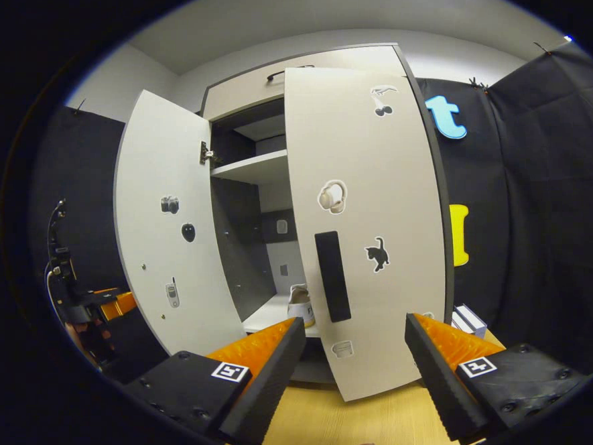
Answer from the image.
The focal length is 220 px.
Query: What is the distance between point (300, 308) and point (339, 224), measured point to point? Measure in millimetres. Just the number.
Result: 300
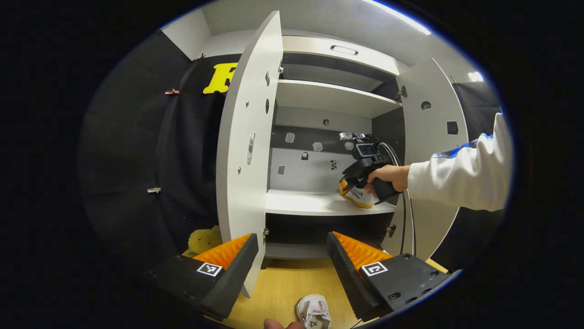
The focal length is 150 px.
Query: What is the distance between point (321, 67) and point (341, 96), measured point to point? Measure in millimetres. Just the number.
Result: 192
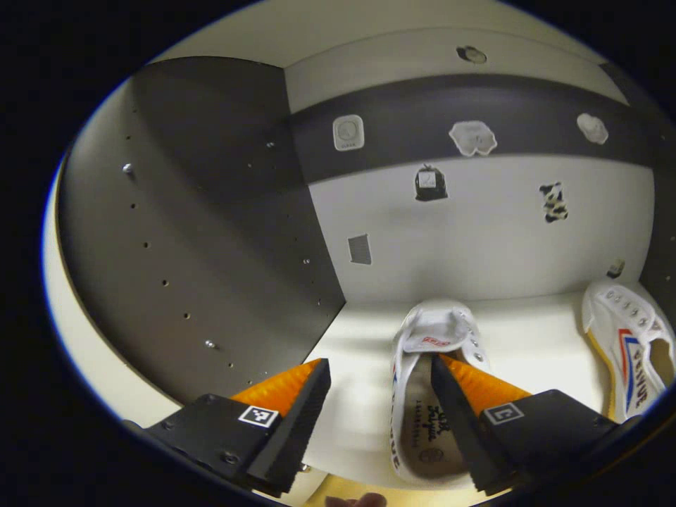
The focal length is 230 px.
Query: What is the distance between point (466, 179) and point (339, 273), measured point to point? Measure in millimetres. Just the number.
Result: 208
